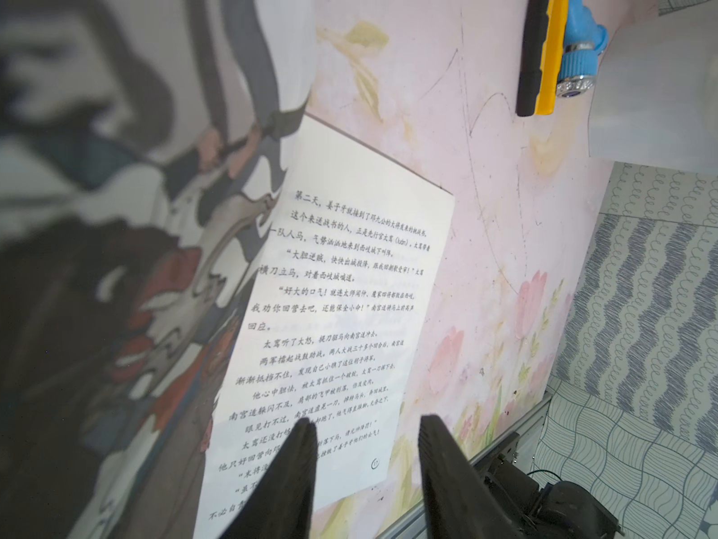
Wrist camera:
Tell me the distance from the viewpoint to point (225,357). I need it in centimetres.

14.7 cm

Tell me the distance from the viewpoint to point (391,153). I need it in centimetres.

18.1 cm

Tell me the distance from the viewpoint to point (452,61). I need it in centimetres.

19.5 cm

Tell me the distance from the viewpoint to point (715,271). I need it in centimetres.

47.5 cm

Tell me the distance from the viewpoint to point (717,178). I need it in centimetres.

47.9 cm

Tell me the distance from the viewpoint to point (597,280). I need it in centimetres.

58.6 cm

